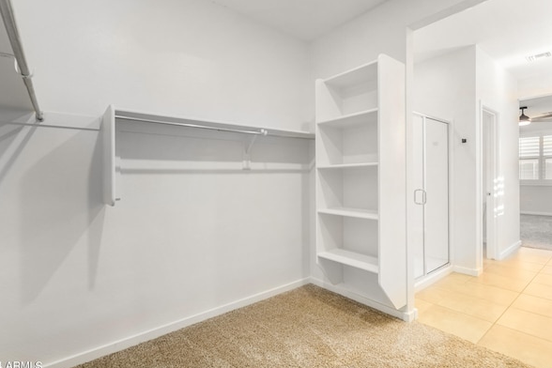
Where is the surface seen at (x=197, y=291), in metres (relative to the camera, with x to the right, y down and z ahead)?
(-0.62, 0.85, 2.26)

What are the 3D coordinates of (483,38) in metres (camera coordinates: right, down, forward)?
(2.28, -1.61, 3.12)

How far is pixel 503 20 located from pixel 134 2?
3.33m

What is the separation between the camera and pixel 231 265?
2446mm

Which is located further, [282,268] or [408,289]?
[282,268]

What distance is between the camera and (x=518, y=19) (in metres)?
2.77

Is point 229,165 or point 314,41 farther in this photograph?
point 314,41

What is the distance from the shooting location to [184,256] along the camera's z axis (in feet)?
7.19

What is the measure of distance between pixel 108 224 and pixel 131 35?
4.24 ft

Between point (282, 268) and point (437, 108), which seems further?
point (437, 108)

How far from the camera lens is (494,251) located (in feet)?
12.9

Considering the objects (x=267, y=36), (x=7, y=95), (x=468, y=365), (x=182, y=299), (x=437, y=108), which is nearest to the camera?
(x=7, y=95)

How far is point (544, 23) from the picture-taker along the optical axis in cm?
282

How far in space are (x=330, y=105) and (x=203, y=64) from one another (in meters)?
1.16

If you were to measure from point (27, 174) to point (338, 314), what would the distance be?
2.36 metres

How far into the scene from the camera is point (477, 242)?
3294 millimetres

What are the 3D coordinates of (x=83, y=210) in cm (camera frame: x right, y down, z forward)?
(-121, 17, 179)

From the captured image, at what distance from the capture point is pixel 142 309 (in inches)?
79.1

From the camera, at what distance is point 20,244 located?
5.30ft

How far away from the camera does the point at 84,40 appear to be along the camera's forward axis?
5.83ft

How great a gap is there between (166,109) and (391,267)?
2051 mm

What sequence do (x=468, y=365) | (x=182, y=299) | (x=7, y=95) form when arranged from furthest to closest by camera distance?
(x=182, y=299) → (x=468, y=365) → (x=7, y=95)

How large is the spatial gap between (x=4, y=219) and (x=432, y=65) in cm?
443
